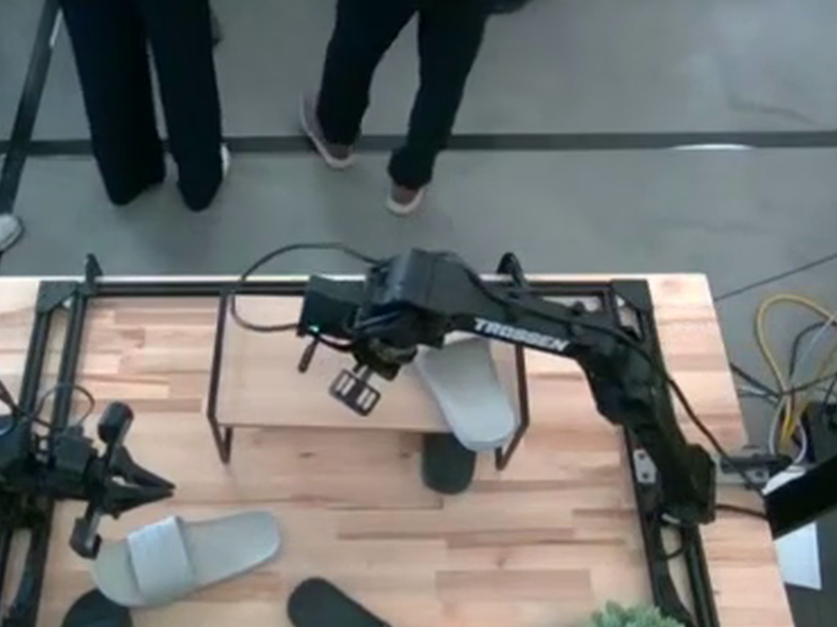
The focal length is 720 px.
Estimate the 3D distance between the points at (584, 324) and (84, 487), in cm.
57.9
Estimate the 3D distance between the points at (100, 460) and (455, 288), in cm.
47.6
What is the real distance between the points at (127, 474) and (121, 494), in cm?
2.7
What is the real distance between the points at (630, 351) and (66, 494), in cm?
65.4
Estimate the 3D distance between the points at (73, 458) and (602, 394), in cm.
56.9
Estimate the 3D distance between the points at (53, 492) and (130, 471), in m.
0.092
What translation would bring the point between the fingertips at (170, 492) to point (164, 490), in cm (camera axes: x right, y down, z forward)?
-0.9, -0.2, 0.4
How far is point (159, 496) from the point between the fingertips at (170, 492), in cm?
1.4
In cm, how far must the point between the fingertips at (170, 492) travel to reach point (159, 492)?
1.5
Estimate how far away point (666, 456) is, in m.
0.849
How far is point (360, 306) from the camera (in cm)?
72.6
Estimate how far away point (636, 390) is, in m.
0.722
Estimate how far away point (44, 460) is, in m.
0.857
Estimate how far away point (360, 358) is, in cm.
85.8
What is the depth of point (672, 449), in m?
0.830
